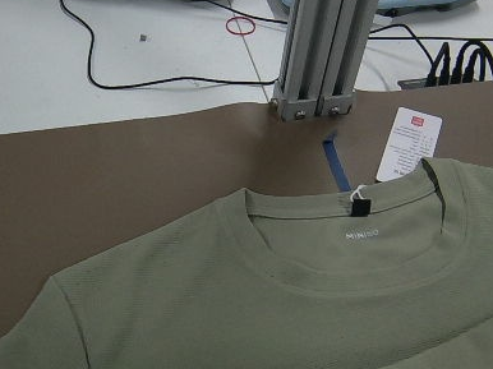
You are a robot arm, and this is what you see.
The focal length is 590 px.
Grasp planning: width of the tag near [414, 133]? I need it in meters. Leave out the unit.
0.039
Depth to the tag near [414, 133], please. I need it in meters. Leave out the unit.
0.535
